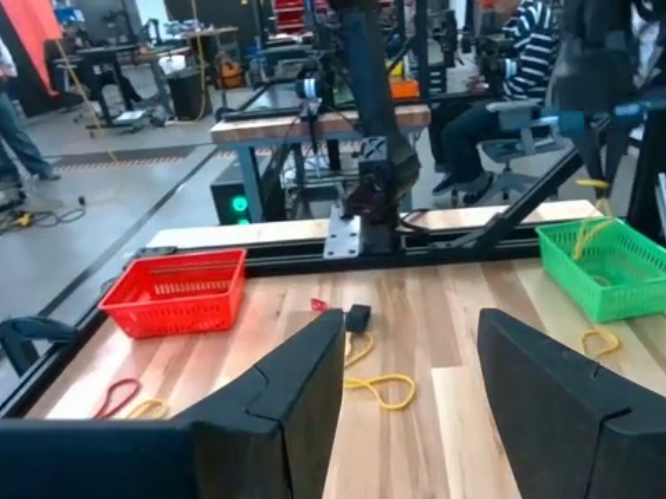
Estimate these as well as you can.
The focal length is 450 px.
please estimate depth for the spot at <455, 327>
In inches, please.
It's 19.6 in away.
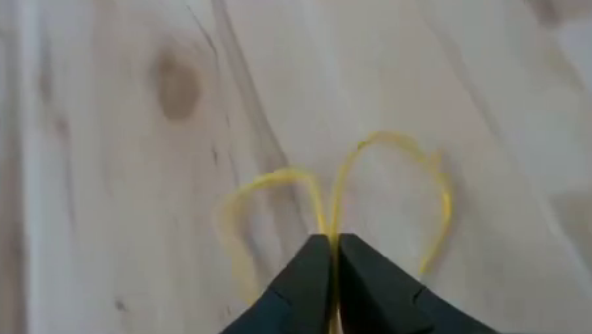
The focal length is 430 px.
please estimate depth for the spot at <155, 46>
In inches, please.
It's 7.4 in away.
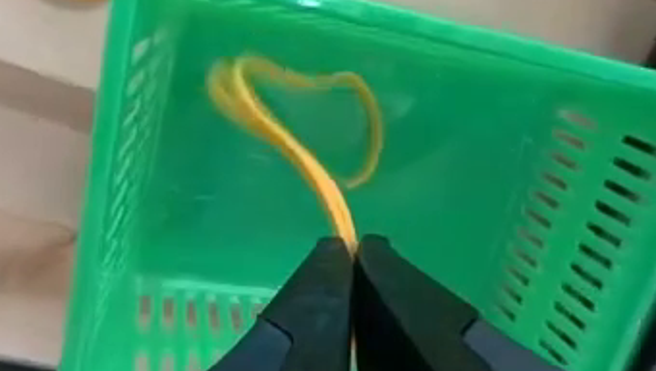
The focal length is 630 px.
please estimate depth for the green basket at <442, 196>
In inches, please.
It's 8.4 in away.
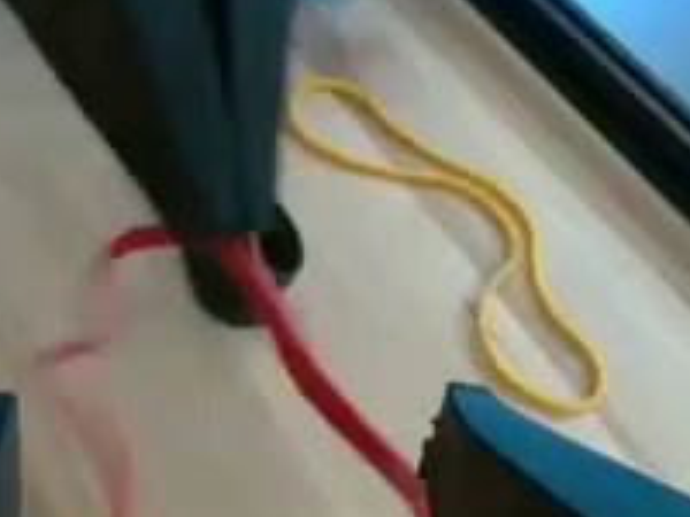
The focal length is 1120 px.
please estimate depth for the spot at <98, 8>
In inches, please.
It's 4.9 in away.
